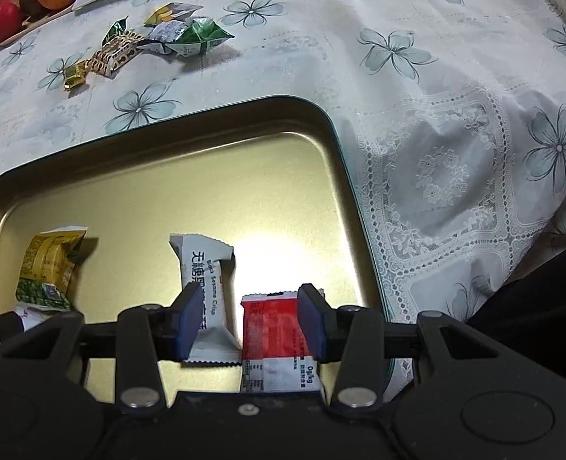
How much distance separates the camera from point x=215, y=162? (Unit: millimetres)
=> The distance between the lens and point x=215, y=162 is 264 millimetres.
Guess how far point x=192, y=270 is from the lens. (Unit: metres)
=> The distance between the lens and point x=192, y=270 is 0.205 metres.
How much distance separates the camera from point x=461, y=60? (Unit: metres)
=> The camera sees point x=461, y=60 at a depth of 0.293 metres.
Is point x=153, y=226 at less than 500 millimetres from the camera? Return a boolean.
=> True
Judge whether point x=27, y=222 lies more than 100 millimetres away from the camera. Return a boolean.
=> True
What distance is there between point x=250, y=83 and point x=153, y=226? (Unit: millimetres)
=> Point x=250, y=83 and point x=153, y=226 sit about 155 millimetres from each other.
